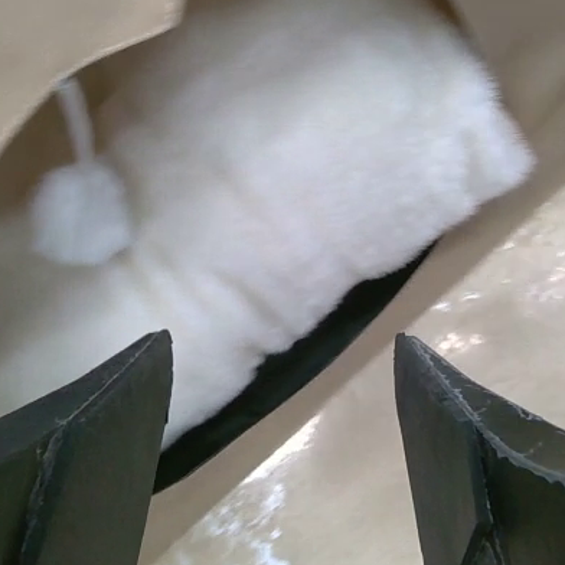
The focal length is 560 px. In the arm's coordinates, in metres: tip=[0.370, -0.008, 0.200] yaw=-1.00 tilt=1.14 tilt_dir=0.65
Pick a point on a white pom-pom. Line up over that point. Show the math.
White pom-pom: at (79, 215)
Spot straight below the gripper: (348, 390)
Error right in the picture ≈ -0.092 m
Error up in the picture ≈ 0.060 m
Picture right, in the arm's axes = (cos(yaw), sin(yaw)) = (cos(-1.00), sin(-1.00)) = (0.540, -0.841)
Picture up, in the arm's axes = (-sin(yaw), cos(yaw)) = (0.841, 0.540)
Move = error right × picture right + error up × picture up = -0.092 × (0.540, -0.841) + 0.060 × (0.841, 0.540) = (0.001, 0.110) m
Goal = tip + move = (0.370, -0.008) + (0.001, 0.110) = (0.371, 0.102) m
Length of the move = √(0.001² + 0.110²) = 0.110 m
Already lined up (within 0.02 m)? 0.110 ≥ 0.02, so no
